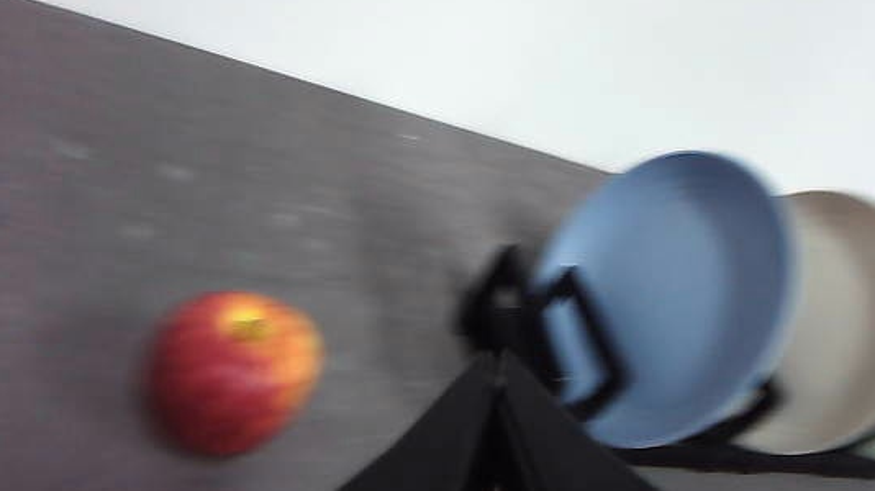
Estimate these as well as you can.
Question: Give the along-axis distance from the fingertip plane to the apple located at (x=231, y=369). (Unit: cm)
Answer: Ignoring sideways offset, the apple located at (x=231, y=369) is ahead of the fingertips along the approach axis by 20.0cm.

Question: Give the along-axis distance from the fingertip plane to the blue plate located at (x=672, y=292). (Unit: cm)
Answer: Ignoring sideways offset, the blue plate located at (x=672, y=292) is ahead of the fingertips along the approach axis by 35.4cm.

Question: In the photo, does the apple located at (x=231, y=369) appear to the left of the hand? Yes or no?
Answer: Yes

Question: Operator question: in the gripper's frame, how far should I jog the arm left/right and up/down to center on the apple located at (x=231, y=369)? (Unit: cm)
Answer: To line the gripper up with the apple located at (x=231, y=369) in its own frame, it should move 12.4cm left and 11.5cm down.

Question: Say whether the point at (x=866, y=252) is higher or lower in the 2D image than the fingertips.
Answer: In the 2D image, the point at (x=866, y=252) appears higher than the fingertips.

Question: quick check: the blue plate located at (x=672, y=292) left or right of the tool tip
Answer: From the hand's current position, the blue plate located at (x=672, y=292) is to the right.

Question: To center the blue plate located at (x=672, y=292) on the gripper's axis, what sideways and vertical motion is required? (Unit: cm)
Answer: To line the gripper up with the blue plate located at (x=672, y=292) in its own frame, it should move 12.0cm right and 14.8cm down.

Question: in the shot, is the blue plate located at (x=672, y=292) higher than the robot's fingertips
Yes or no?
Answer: Yes.

